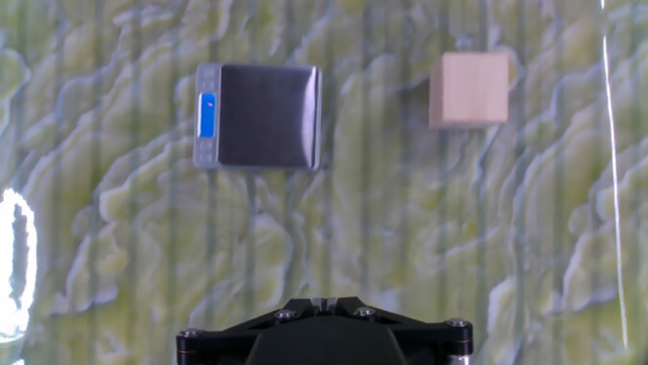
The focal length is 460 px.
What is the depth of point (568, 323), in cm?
47.5
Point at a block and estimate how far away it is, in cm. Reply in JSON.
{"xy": [469, 80], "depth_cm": 41.9}
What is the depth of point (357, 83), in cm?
47.7
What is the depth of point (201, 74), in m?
0.466
